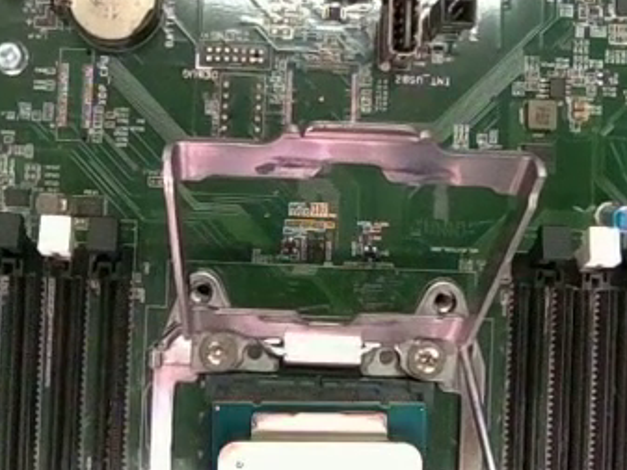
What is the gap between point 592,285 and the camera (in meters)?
0.165

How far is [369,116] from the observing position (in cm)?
17.3

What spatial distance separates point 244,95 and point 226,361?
0.200 feet

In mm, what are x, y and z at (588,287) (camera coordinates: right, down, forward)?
(60, 11, 165)

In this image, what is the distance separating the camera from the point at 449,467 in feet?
0.571

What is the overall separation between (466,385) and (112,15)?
0.384 ft

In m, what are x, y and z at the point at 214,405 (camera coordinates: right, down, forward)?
(-0.021, 0.036, 0.158)

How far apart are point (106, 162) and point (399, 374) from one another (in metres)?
0.083

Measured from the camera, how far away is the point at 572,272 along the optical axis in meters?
0.167

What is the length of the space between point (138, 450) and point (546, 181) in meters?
0.114

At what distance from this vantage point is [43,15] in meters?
0.167

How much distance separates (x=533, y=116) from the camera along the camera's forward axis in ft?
0.569

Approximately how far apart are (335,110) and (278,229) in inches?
1.22

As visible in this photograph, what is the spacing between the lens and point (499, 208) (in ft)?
0.576

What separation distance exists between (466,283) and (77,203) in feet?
0.303

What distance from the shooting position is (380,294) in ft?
0.571

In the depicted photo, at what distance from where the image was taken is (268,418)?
0.156 metres

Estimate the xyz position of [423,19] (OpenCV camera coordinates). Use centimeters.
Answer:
(2.6, -5.1, 17.3)
